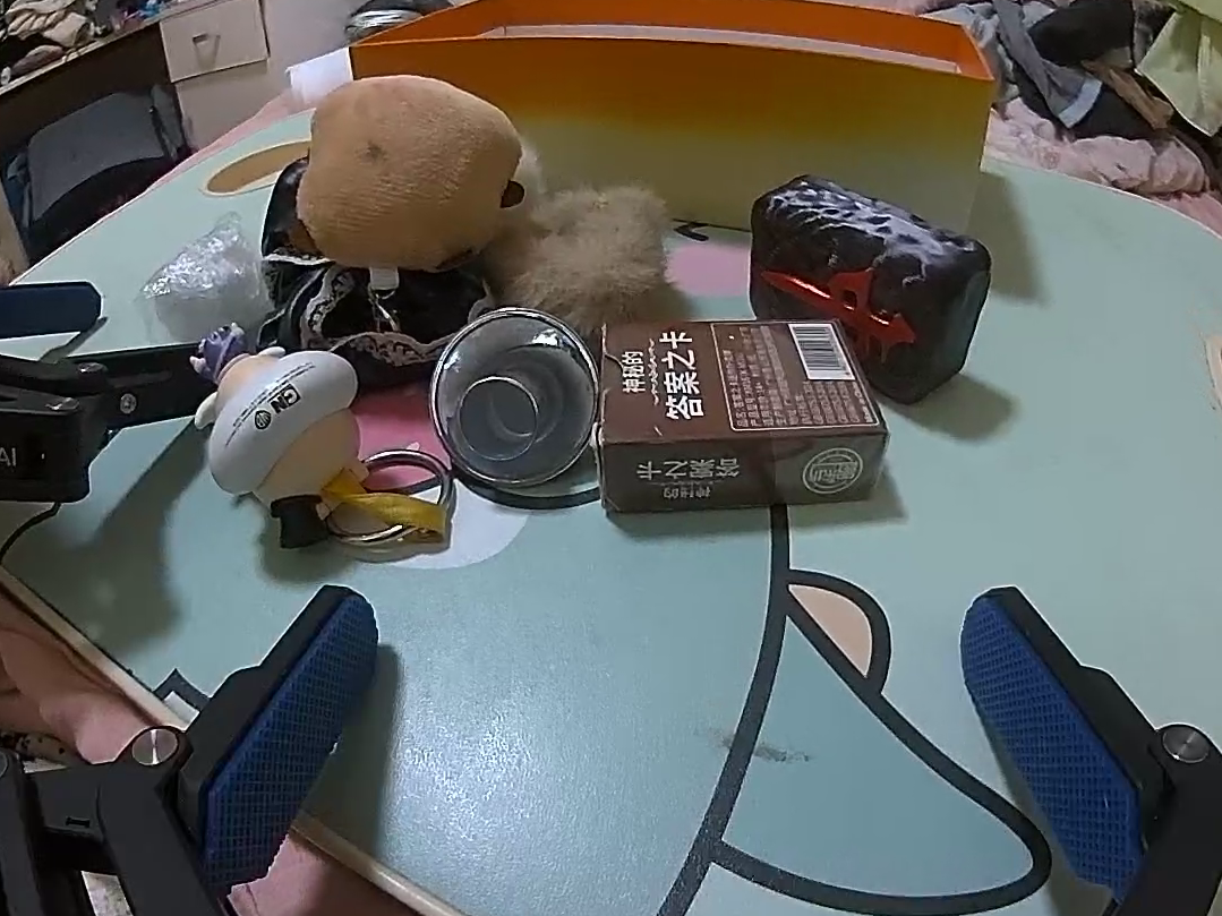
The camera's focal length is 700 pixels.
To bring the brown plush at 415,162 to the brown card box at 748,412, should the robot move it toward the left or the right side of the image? Right
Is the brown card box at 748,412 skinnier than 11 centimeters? Yes
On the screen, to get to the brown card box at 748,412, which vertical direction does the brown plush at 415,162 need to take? Down
